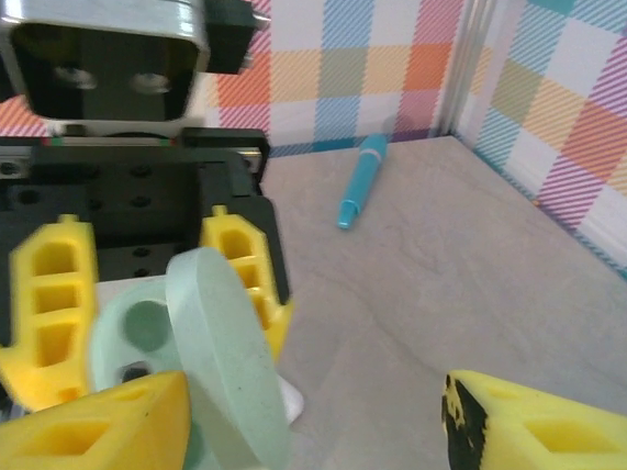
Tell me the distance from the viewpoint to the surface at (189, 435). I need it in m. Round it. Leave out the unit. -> 0.10
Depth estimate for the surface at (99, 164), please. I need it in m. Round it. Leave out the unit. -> 0.14
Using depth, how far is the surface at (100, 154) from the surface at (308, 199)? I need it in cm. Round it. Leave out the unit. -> 52
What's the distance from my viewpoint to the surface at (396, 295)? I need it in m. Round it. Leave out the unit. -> 0.53
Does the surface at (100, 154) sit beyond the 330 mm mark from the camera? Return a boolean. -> False
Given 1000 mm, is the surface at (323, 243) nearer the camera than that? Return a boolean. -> True
